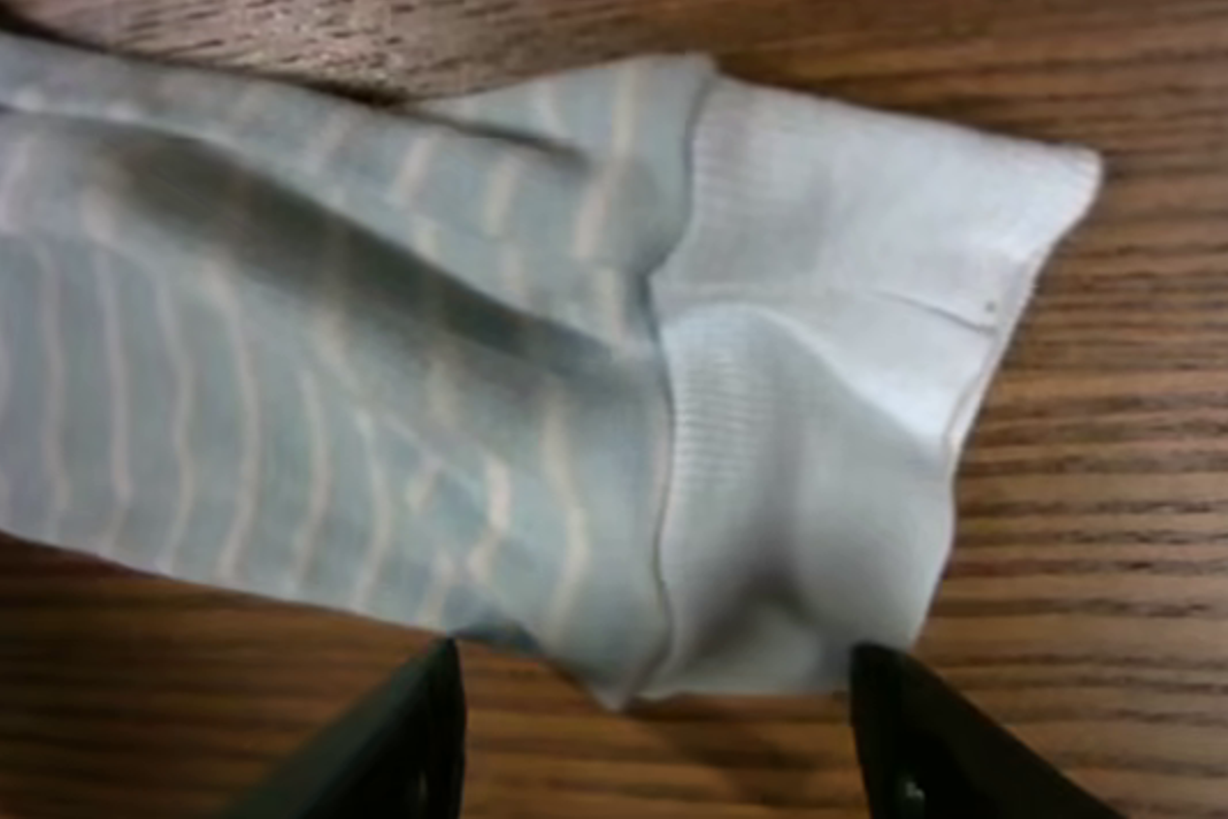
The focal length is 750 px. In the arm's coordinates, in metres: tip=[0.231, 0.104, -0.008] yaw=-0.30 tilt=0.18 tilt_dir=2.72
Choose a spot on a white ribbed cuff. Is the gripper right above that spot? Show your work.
White ribbed cuff: at (835, 452)
Spot straight below the gripper: (680, 664)
Gap right in the picture: about 0.017 m
Gap up in the picture: about 0.033 m
Picture right, in the arm's axes = (cos(yaw), sin(yaw)) = (cos(-0.30), sin(-0.30)) = (0.955, -0.296)
Picture up, in the arm's axes = (-sin(yaw), cos(yaw)) = (0.296, 0.955)
Move = gap right * picture right + gap up * picture up = 0.017 * (0.955, -0.296) + 0.033 * (0.296, 0.955) = (0.026, 0.026) m
New position = tip + move = (0.231, 0.104) + (0.026, 0.026) = (0.257, 0.130) m
Length of the move = sqrt(0.026^2 + 0.026^2) = 0.037 m
Lined up (within 0.02 m)? 0.037 >= 0.02, so no
